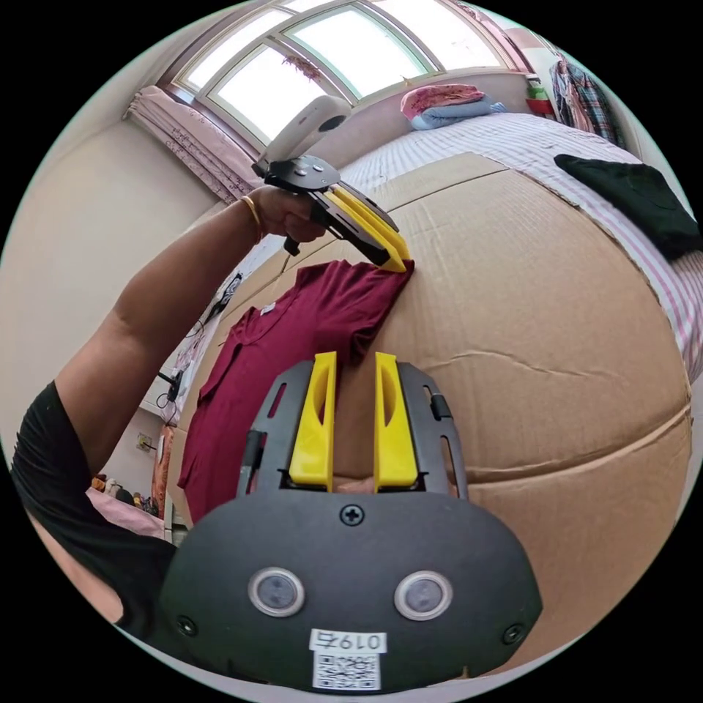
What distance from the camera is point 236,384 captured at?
434mm

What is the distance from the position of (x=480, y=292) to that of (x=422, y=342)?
9.3 centimetres

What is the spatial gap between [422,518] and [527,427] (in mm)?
152

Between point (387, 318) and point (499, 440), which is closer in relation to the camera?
point (499, 440)

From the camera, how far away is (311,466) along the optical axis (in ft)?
0.204

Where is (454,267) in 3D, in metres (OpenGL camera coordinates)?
(0.140, 0.122, -0.247)

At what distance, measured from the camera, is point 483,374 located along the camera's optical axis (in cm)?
16.9

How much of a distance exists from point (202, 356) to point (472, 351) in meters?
1.144

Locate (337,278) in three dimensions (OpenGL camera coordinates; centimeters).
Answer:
(-2.7, 15.0, -37.9)

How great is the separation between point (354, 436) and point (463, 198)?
1.539 ft

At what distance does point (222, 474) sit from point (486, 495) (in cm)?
42.8

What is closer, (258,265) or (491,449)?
(491,449)

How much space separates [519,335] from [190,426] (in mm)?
788

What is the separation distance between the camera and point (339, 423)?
0.237 meters

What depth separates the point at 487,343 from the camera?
0.179 m

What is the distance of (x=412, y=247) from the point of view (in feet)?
1.044

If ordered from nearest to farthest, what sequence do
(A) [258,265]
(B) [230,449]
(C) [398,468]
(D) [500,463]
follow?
(C) [398,468] < (D) [500,463] < (B) [230,449] < (A) [258,265]

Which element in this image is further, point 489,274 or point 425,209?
point 425,209

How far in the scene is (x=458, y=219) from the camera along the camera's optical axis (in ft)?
0.937

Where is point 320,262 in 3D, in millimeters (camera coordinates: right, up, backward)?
(-81, 246, -502)

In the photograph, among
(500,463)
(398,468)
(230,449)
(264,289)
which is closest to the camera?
(398,468)

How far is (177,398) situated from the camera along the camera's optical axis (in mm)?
875

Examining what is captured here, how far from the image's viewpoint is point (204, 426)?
46.0 cm
